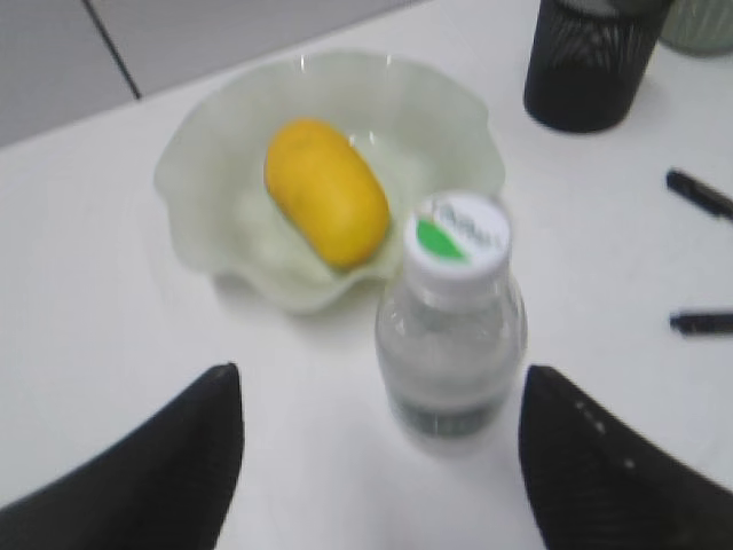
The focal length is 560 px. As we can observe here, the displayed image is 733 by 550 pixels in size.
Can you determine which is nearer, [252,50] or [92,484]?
[92,484]

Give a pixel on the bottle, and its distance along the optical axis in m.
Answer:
(452, 315), 0.180 m

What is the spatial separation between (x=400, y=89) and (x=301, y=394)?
0.718 feet

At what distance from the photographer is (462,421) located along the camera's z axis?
235 millimetres

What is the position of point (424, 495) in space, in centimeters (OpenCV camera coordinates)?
(2.9, 12.0, 28.2)

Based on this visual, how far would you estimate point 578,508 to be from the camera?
3.56 inches

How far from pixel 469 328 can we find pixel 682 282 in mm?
214

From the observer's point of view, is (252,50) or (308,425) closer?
(308,425)

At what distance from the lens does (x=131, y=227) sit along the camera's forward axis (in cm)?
39.6

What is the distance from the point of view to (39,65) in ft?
1.383

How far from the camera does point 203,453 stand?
3.81 inches

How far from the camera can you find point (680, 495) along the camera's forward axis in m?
0.072

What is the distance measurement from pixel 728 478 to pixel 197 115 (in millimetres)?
367

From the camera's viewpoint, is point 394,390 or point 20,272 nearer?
point 394,390

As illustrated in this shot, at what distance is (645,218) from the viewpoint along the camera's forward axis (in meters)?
0.362

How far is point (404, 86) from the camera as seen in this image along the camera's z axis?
395 mm

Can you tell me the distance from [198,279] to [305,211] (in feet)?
0.290

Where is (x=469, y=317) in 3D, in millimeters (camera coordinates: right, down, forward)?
(33, 20, 181)
